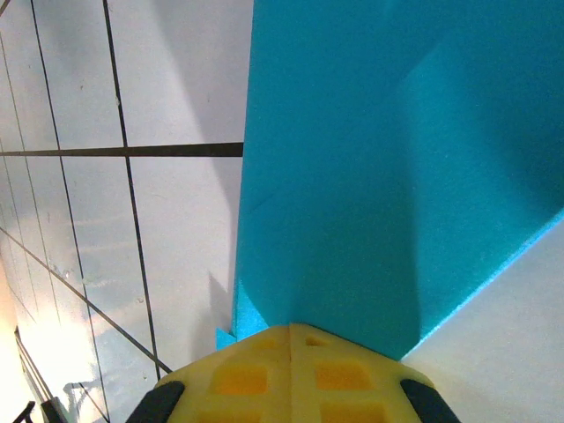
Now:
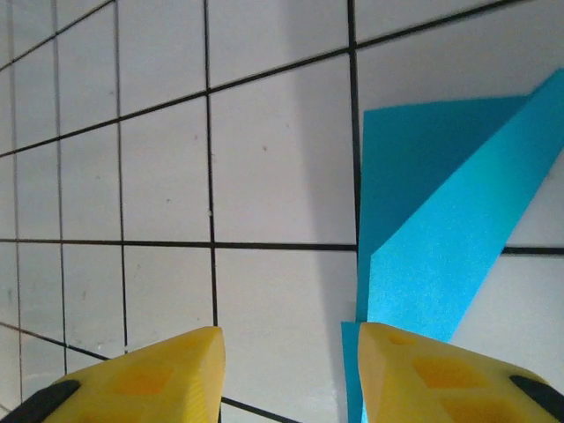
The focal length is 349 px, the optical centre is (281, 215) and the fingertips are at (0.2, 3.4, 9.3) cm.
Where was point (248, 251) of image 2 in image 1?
[155, 160]
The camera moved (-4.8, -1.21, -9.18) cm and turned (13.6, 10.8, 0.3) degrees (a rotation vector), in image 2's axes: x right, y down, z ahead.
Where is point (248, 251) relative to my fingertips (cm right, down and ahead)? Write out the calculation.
Match in image 1: (155, 160)
Lens distortion: small
Corrected for the turn = (155, 160) rotated by (-13.6, -10.8, -0.3) degrees = (76, 243)
Disparity in x = 76 - 248 = -172 px
Pixels from centre = 76 - 281 = -205 px
Depth = (focal length × move right - pixels from centre × move ahead) / disparity = (349 × (-4.8) - (-205) × (-9.18)) / (-172) = (-1675.2 - 1881.9) / (-172) = -3557.1 / (-172) = 20.7 cm
Right of the camera = (x - centre x) × depth / focal length = (248 - 281) × 20.7 / 349 = -2.0 cm
Down from the camera = (y - centre y) × depth / focal length = (251 - 215) × 20.7 / 349 = 2.1 cm
Offset = (right, down, depth) - fingertips = (-2.0, 2.1, 20.7) - (0.2, 3.4, 9.3) = (-2.2, -1.3, 11.4) cm
Is that point where the fingertips would close? no
